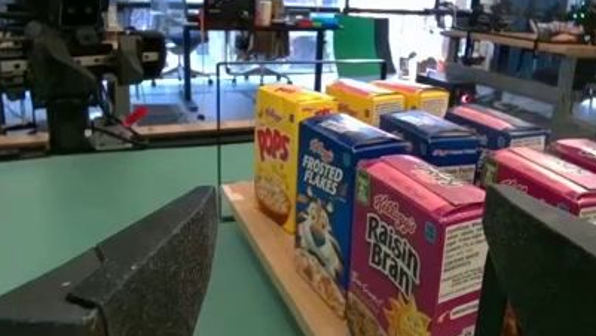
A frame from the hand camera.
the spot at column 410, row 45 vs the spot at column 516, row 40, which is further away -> the spot at column 410, row 45
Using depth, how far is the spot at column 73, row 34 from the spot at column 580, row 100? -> 3771 millimetres
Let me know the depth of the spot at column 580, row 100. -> 3465 millimetres
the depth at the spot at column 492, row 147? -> 337 millimetres
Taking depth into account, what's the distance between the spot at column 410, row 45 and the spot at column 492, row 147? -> 4368 millimetres
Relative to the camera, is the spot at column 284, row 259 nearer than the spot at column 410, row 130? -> no
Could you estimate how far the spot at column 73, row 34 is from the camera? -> 546 millimetres
